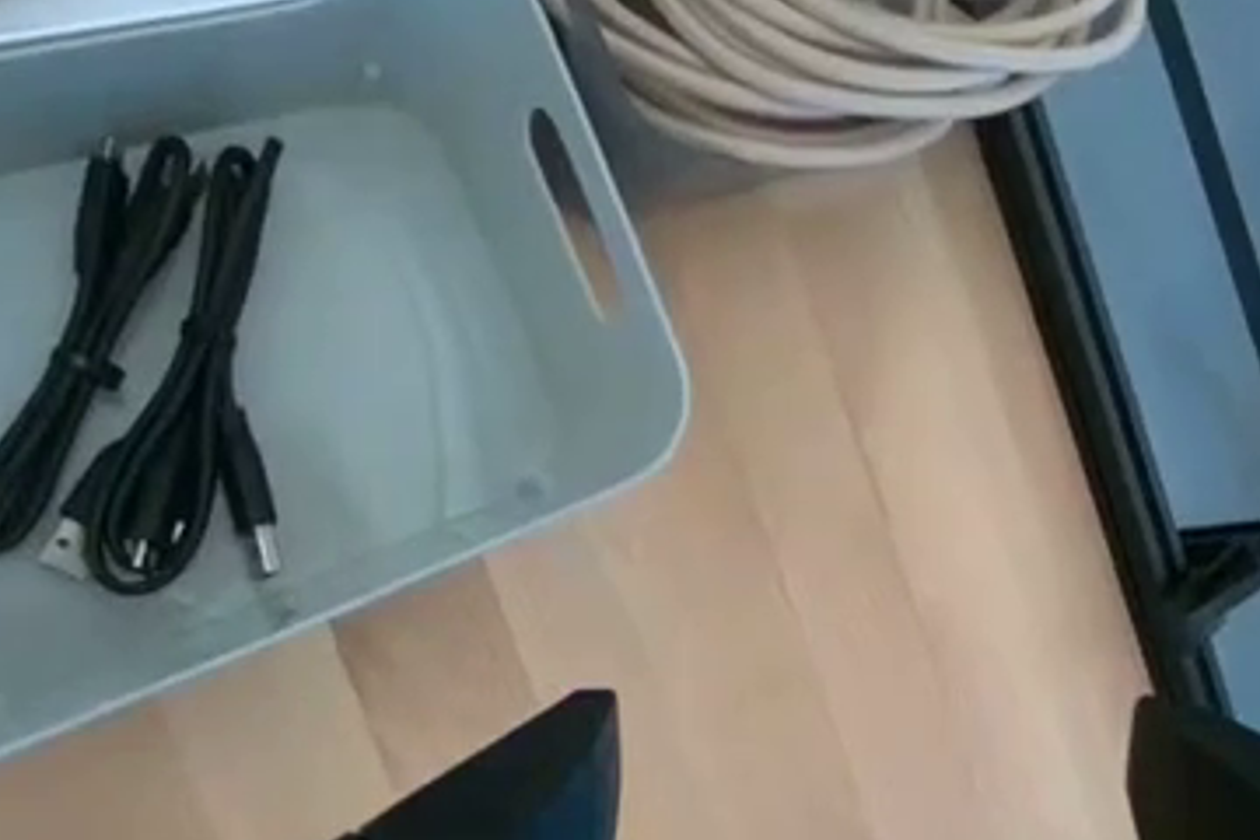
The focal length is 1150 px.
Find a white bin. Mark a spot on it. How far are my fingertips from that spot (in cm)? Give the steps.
Where the fingertips would meet: pixel (886, 746), depth ≈ 10.9 cm
White bin: pixel (460, 397), depth ≈ 33.9 cm
Ahead = object depth - fingertip depth = 33.9 - 10.9 = 23.0 cm
Right of the fingertips ≈ -10.4 cm
Down from the fingertips ≈ -6.4 cm
Distance = sqrt(ahead^2 + right^2 + down^2) = sqrt(23.0^2 + (-10.4)^2 + (-6.4)^2) = 26.0 cm
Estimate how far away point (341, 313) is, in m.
0.325
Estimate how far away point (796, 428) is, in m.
0.400
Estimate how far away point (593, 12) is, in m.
0.322
